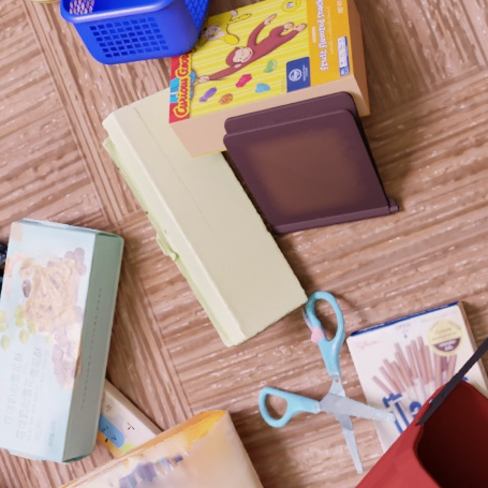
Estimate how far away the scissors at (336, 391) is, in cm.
68.7
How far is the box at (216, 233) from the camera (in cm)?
71.2
